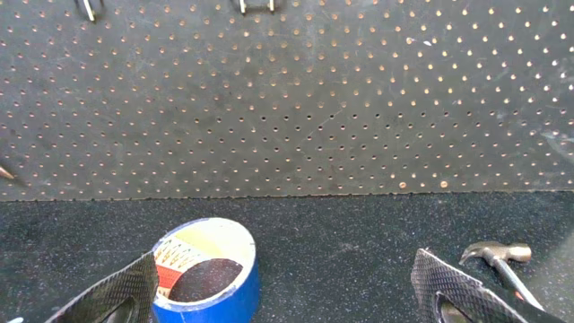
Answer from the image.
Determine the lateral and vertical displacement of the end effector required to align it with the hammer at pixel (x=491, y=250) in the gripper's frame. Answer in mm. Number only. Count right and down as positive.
184, 121
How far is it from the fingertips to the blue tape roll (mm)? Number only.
134
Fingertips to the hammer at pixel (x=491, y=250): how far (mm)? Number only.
254
